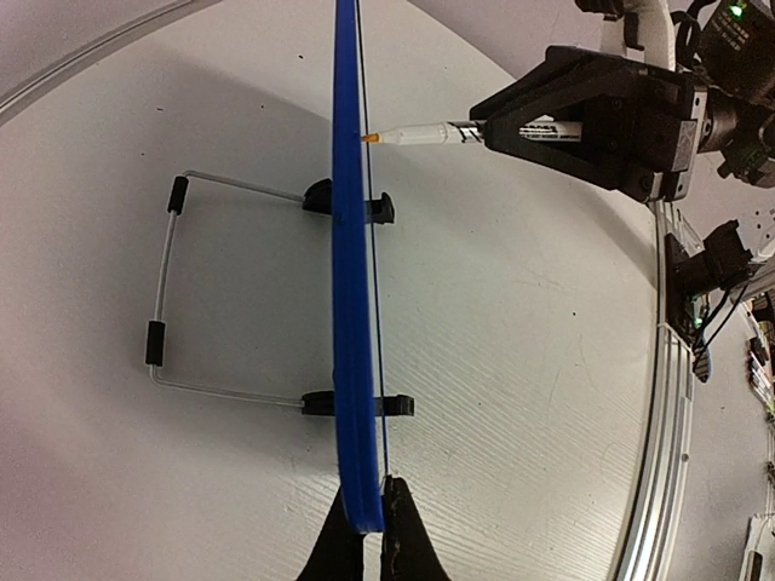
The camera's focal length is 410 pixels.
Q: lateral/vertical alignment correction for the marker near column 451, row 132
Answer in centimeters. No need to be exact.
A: 3 cm to the right, 7 cm up
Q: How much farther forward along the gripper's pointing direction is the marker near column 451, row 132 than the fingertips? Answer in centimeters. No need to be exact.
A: approximately 12 cm
